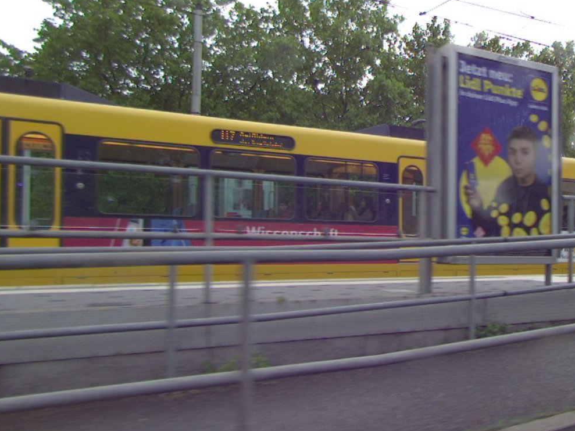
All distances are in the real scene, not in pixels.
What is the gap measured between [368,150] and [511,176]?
595 cm

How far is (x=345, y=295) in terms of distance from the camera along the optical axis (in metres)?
4.38

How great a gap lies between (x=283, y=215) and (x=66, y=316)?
22.2ft

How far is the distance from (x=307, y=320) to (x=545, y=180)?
8.97 ft

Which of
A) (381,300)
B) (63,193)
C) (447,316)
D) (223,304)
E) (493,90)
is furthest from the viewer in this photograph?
(63,193)

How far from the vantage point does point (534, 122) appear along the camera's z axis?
5229 mm

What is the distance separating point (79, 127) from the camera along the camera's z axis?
30.4 feet

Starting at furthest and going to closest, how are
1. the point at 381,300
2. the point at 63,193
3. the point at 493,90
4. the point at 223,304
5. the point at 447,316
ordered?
the point at 63,193 → the point at 493,90 → the point at 447,316 → the point at 381,300 → the point at 223,304

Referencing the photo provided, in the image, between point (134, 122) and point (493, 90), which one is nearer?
point (493, 90)

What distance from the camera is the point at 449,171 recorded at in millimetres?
4837

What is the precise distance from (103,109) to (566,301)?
23.9ft

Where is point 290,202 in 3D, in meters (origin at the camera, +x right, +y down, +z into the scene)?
(0.09, -0.22, 10.37)

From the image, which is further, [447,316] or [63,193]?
[63,193]

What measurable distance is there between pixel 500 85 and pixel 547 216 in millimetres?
1286

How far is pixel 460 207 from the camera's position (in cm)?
489

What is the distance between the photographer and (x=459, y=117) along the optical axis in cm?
492

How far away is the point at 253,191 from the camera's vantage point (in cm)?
1276

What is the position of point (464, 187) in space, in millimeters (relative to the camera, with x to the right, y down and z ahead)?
(1560, -238, 4879)

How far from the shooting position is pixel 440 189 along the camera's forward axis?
16.0 ft

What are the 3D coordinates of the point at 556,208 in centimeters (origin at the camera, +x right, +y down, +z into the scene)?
(265, -8, 533)

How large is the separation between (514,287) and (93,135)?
6.84 m

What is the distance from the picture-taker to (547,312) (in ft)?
16.8

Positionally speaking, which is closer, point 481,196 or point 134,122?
point 481,196
